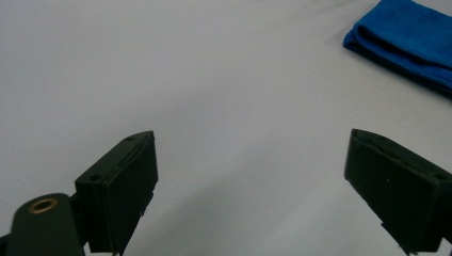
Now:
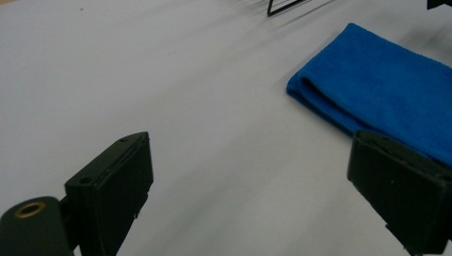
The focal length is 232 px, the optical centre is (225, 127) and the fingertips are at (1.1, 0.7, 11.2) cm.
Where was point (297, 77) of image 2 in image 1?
[353, 29]
